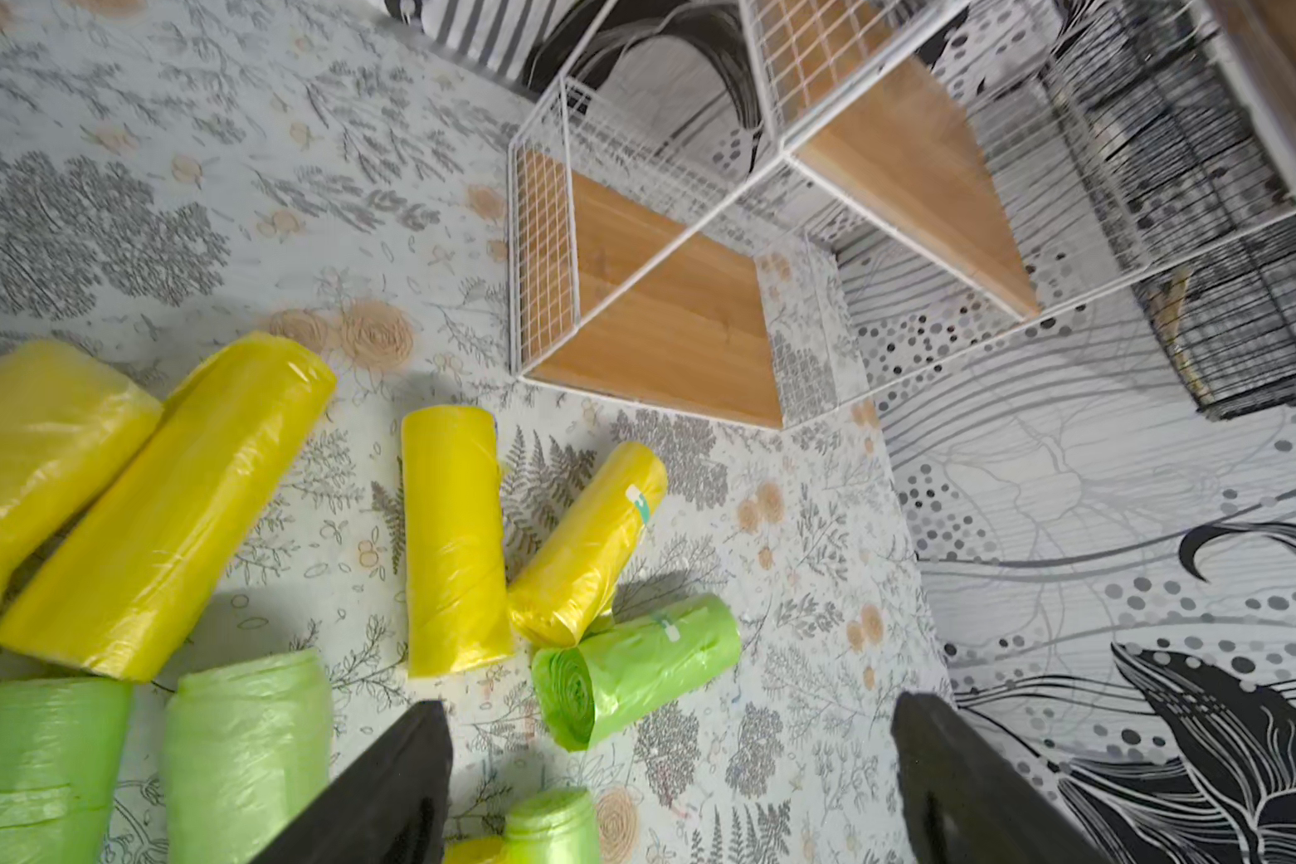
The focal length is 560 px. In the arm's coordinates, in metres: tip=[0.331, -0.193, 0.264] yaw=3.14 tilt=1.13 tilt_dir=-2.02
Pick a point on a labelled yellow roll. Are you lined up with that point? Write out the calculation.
Labelled yellow roll: pixel (460, 636)
Going straight down, the gripper lands at: (306, 720)
Offset right in the picture ≈ 0.049 m
Offset up in the picture ≈ 0.034 m
Picture right, in the arm's axes = (cos(yaw), sin(yaw)) = (cos(3.14), sin(3.14)) = (-1.000, 0.002)
Picture up, in the arm's axes = (-sin(yaw), cos(yaw)) = (-0.002, -1.000)
Move = offset right × picture right + offset up × picture up = 0.049 × (-1.000, 0.002) + 0.034 × (-0.002, -1.000) = (-0.049, -0.034) m
New position = tip + move = (0.331, -0.193) + (-0.049, -0.034) = (0.282, -0.227) m
Length of the move = √((-0.049)² + (-0.034)²) = 0.060 m
Lined up (within 0.02 m)? 0.060 ≥ 0.02, so no
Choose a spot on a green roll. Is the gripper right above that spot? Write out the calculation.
Green roll: pixel (604, 680)
Going straight down, the gripper lands at: (306, 720)
Offset right in the picture ≈ 0.134 m
Offset up in the picture ≈ 0.017 m
Picture right, in the arm's axes = (cos(yaw), sin(yaw)) = (cos(3.14), sin(3.14)) = (-1.000, 0.002)
Picture up, in the arm's axes = (-sin(yaw), cos(yaw)) = (-0.002, -1.000)
Move = offset right × picture right + offset up × picture up = 0.134 × (-1.000, 0.002) + 0.017 × (-0.002, -1.000) = (-0.134, -0.017) m
New position = tip + move = (0.331, -0.193) + (-0.134, -0.017) = (0.197, -0.210) m
Length of the move = √((-0.134)² + (-0.017)²) = 0.135 m
Lined up (within 0.02 m)? 0.135 ≥ 0.02, so no
